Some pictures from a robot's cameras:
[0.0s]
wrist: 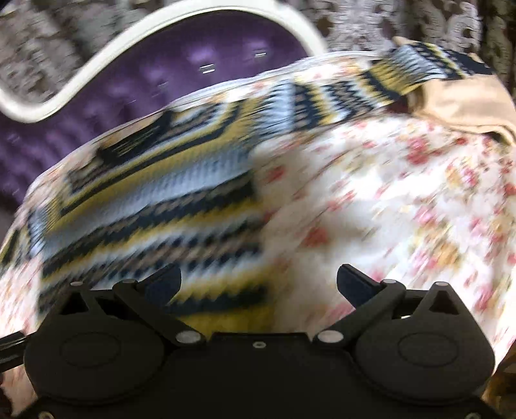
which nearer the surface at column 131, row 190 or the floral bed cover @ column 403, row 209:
The floral bed cover @ column 403, row 209.
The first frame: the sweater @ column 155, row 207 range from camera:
26.1 centimetres.
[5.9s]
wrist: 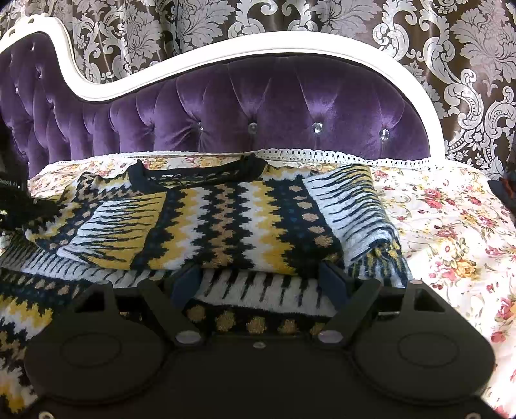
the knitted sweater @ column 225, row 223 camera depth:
18.8 centimetres.
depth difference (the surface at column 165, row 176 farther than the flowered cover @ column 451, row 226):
11.3 centimetres.
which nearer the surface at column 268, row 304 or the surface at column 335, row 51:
The surface at column 268, row 304.
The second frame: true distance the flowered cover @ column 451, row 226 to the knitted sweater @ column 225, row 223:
21.5 centimetres.
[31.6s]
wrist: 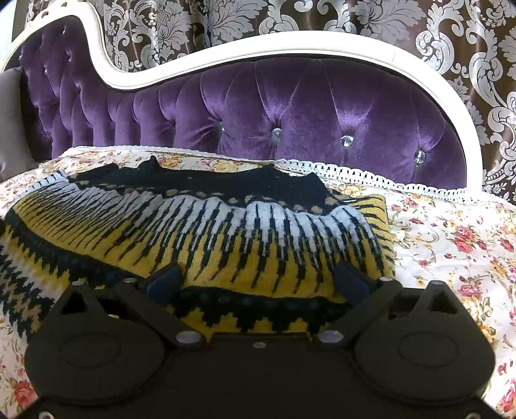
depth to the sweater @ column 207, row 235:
15.4 centimetres.
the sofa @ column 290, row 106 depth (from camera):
28.5 centimetres.
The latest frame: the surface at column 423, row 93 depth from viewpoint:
22.9 centimetres.
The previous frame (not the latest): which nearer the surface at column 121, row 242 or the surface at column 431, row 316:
The surface at column 431, row 316.
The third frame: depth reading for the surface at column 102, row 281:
12.3 centimetres.
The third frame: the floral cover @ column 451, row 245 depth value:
17.2 centimetres.
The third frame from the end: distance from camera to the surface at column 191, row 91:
42.5 centimetres.
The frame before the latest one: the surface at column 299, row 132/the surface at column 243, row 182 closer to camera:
The surface at column 243, row 182.
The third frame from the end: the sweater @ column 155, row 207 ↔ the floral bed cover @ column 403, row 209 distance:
26.3 centimetres.
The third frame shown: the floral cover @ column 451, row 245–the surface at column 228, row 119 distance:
31.7 centimetres.
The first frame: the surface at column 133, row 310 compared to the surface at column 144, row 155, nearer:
The surface at column 133, row 310.
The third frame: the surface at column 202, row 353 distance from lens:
5.0 centimetres.
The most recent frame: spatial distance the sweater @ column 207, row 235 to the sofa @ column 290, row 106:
21.2 centimetres.
